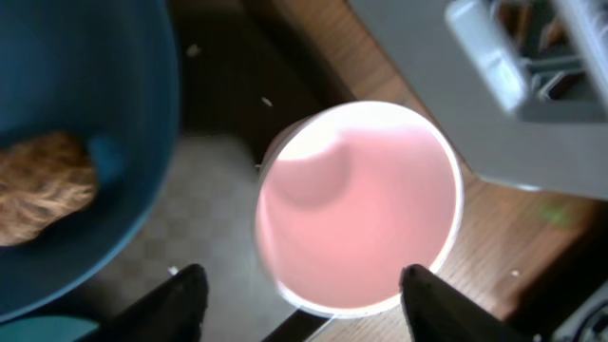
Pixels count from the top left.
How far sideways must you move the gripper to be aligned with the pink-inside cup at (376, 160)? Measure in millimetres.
34 mm to the right
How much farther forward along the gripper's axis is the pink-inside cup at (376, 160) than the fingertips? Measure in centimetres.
~6.2 cm
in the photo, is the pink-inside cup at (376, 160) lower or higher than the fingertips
higher
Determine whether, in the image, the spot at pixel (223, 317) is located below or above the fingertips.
below
